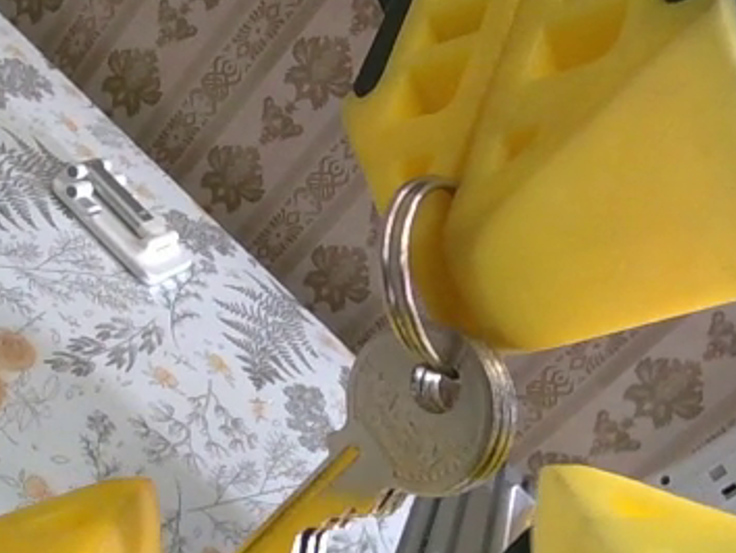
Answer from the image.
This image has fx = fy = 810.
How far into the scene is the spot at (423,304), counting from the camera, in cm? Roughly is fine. 8 centimeters.
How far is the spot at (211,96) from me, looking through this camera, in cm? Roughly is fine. 77 centimeters.
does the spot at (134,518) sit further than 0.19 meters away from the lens Nope.
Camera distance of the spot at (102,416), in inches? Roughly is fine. 18 inches.
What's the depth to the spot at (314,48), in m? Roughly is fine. 0.73 meters.
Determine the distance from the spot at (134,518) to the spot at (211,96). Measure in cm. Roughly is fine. 72 centimeters.
